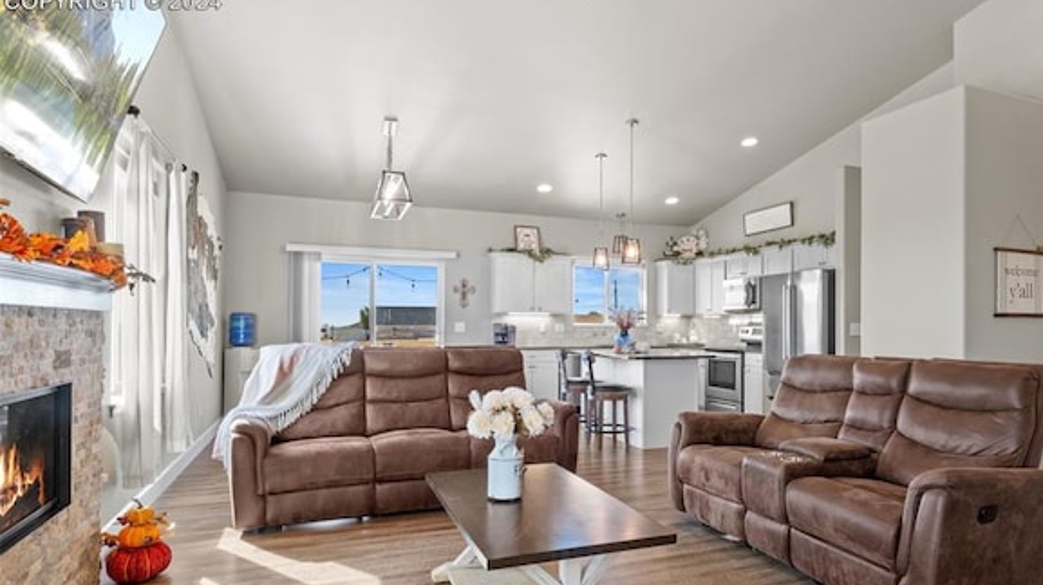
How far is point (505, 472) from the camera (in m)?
2.561
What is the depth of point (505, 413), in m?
2.588
